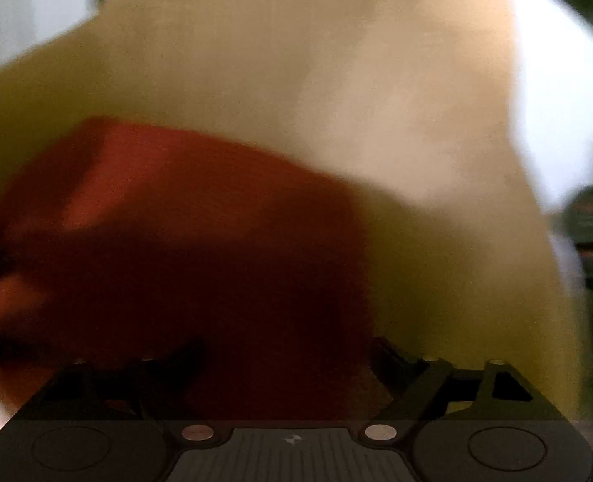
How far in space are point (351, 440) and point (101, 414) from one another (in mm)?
58

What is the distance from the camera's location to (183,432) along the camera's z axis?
2.09 inches

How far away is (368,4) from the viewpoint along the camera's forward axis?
10.1 cm

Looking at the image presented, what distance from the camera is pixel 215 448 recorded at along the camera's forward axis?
0.050 m

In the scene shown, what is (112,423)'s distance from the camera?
0.166 ft

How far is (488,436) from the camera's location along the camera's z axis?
0.047 metres

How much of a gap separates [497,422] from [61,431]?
0.100 meters

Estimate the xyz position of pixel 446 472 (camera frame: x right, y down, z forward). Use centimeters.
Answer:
(2.9, 4.2, 4.0)

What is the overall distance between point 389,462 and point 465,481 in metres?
0.016

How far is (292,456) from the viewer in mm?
49

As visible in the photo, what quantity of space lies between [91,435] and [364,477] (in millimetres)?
57

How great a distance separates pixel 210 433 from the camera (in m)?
0.054

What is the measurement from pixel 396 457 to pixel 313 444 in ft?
0.056

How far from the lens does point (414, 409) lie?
0.063 m

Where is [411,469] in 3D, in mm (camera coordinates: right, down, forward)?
(22, 42, 43)

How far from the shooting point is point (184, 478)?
40 mm

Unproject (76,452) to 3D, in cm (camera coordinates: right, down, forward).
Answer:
(-4.5, 4.2, 3.9)
